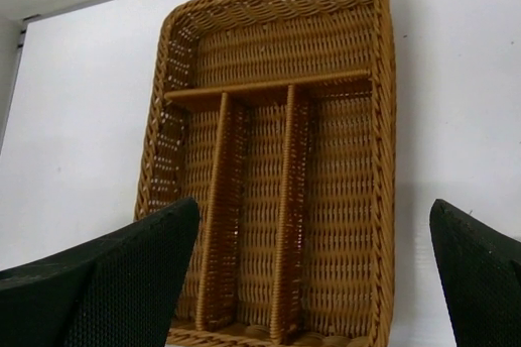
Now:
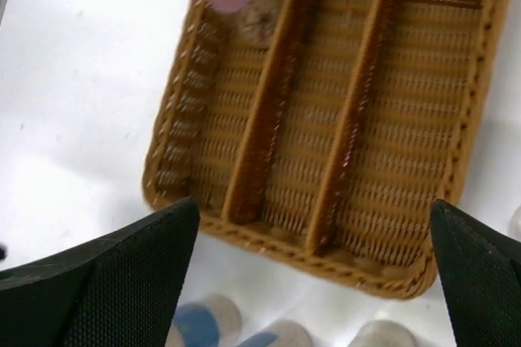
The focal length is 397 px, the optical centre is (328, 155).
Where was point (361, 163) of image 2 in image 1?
[313, 248]
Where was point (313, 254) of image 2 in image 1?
[281, 343]
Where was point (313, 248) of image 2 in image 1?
[281, 337]
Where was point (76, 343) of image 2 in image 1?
on the gripper
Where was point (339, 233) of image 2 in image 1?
[307, 317]
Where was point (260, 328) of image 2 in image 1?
out of view
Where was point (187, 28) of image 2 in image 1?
[144, 166]
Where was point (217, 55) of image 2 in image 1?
[175, 181]
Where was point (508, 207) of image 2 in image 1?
hidden
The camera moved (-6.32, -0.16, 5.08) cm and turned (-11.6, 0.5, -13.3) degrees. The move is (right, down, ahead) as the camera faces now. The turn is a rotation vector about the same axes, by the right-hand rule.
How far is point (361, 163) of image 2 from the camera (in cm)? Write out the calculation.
Match in image 1: (313, 248)
Lens distortion: small
Corrected for the turn = (313, 248) rotated by (11.6, -0.5, 13.3) degrees = (299, 161)
Disparity in x = 299 - 361 = -62 px
Pixels from centre = 299 - 328 = -29 px
Depth = (focal length × move right - pixels from centre × move ahead) / disparity = (397 × (-6.32) - (-29) × 5.08) / (-62) = (-2509.04 - (-147.32)) / (-62) = -2361.72 / (-62) = 38.1 cm
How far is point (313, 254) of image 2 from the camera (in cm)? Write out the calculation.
Match in image 1: (281, 343)
Lens distortion: small
Corrected for the turn = (281, 343) rotated by (11.6, -0.5, 13.3) degrees = (250, 238)
Disparity in x = 250 - 313 = -63 px
Pixels from centre = 250 - 328 = -78 px
Depth = (focal length × move right - pixels from centre × move ahead) / disparity = (397 × (-6.32) - (-78) × 5.08) / (-63) = (-2509.04 - (-396.24)) / (-63) = -2112.8 / (-63) = 33.5 cm
